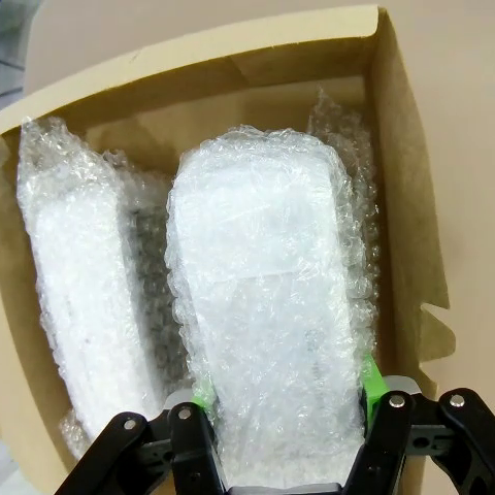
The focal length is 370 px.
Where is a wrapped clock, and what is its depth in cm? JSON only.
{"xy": [257, 299], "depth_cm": 10.5}
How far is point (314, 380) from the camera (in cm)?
11.0
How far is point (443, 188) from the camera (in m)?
0.193
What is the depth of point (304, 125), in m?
0.191
